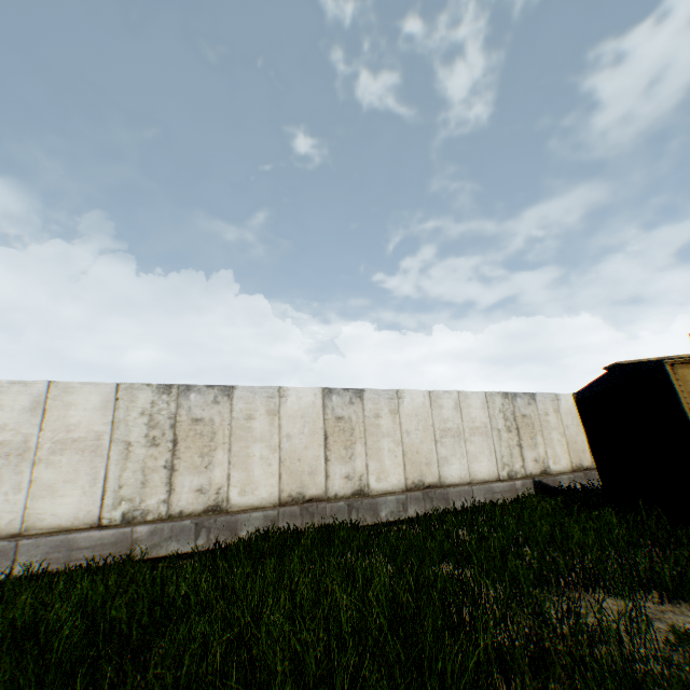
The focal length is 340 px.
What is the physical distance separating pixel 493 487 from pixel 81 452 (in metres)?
11.3

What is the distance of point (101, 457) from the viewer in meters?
7.30

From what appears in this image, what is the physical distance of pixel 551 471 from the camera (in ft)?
40.8

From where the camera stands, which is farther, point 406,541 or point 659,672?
point 406,541

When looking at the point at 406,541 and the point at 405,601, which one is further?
the point at 406,541

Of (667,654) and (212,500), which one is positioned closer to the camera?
(667,654)

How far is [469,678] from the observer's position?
2.64m

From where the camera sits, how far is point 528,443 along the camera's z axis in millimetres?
12344

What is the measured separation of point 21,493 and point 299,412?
18.9ft

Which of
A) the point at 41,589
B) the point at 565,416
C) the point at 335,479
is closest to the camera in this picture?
the point at 41,589

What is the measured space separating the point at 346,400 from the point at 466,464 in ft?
14.9

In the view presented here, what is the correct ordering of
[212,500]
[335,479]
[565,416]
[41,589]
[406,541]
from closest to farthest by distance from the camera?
[41,589]
[406,541]
[212,500]
[335,479]
[565,416]

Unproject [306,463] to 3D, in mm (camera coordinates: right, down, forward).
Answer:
(-998, 3080, 9000)

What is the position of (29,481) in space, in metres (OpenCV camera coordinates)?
(-6.17, 2.67, 6.75)

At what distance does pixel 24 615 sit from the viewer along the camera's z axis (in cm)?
454

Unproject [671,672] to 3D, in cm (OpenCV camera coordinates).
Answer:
(306, 307, 323)

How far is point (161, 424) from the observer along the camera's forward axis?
311 inches

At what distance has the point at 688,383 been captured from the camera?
6980 mm

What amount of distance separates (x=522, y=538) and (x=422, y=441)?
3.79m

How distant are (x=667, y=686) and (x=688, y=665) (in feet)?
2.05

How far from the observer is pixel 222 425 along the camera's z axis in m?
8.43

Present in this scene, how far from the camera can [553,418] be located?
520 inches

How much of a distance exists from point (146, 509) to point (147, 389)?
8.44ft
